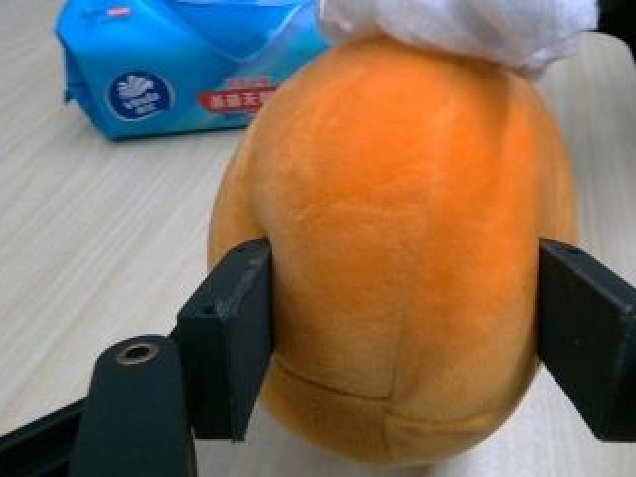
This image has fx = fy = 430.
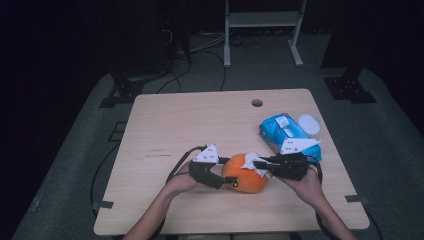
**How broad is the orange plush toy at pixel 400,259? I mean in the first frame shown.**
7.7 centimetres.

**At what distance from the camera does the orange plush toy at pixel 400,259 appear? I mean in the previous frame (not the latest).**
7.7 centimetres.

